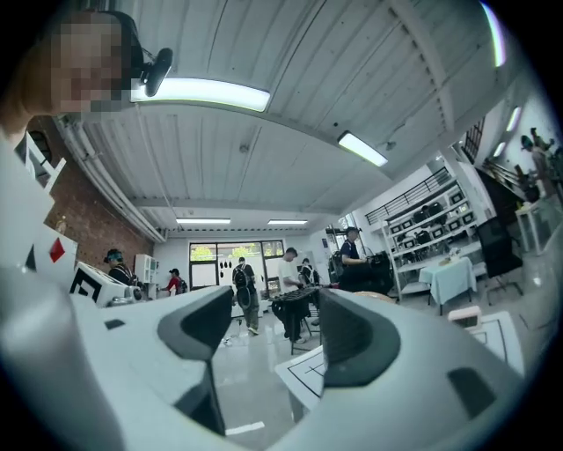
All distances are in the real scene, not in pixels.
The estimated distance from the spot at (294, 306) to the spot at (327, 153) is 7 feet.
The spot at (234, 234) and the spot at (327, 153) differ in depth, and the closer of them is the spot at (327, 153).
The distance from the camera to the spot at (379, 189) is 10 feet.
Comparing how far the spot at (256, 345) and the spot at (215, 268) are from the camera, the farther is the spot at (215, 268).
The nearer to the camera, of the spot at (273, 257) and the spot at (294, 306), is the spot at (294, 306).
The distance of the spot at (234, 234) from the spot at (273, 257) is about 6 feet.
